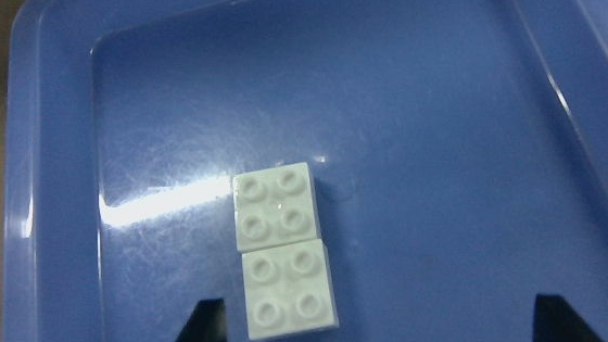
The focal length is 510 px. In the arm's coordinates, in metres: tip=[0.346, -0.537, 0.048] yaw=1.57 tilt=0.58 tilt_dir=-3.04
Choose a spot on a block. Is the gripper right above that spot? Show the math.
Block: at (288, 283)
Where the gripper would land: (379, 321)
Error right in the image ≈ -0.033 m
Error up in the image ≈ 0.013 m
Image right, in the arm's axes = (cos(yaw), sin(yaw)) = (cos(1.57), sin(1.57)) = (0.001, 1.000)
Image up, in the arm's axes = (-sin(yaw), cos(yaw)) = (-1.000, 0.001)
Move = error right × image right + error up × image up = -0.033 × (0.001, 1.000) + 0.013 × (-1.000, 0.001) = (-0.013, -0.033) m
Target = tip + move = (0.346, -0.537) + (-0.013, -0.033) = (0.333, -0.570) m
Distance to move = √((-0.013)² + (-0.033)²) = 0.035 m
Lined up (within 0.02 m)? 0.035 ≥ 0.02, so no
